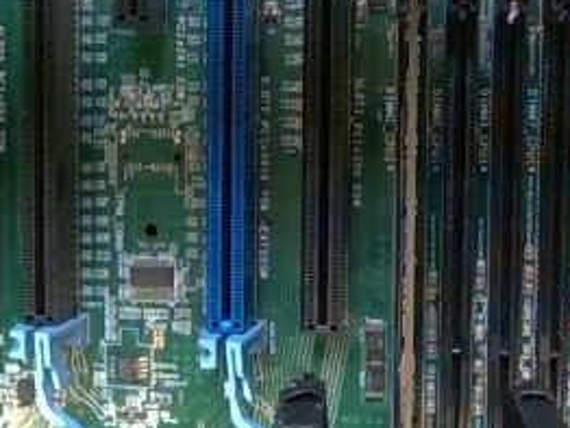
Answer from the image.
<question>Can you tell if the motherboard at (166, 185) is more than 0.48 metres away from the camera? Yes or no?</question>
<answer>No</answer>
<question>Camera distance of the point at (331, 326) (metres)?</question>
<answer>0.18 metres</answer>
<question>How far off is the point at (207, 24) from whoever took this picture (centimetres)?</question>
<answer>19 centimetres</answer>
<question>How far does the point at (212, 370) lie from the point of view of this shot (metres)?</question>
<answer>0.19 metres</answer>
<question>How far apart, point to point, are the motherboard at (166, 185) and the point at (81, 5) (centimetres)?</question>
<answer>4 centimetres</answer>
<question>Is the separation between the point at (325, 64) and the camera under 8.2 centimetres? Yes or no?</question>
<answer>No</answer>
